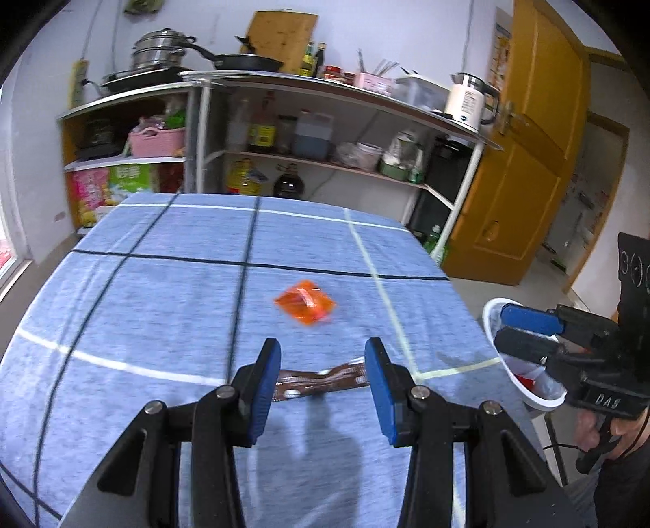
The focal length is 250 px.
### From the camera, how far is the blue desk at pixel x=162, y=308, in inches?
Roughly 8.2 in from the viewpoint.

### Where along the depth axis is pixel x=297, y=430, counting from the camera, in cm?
15.5 cm or so.

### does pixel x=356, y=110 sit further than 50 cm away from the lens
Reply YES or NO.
YES

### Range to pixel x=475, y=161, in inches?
That's 29.8 in.

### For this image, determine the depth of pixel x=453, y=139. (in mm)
I'd estimate 1058 mm.

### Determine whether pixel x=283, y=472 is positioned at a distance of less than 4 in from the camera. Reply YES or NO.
NO

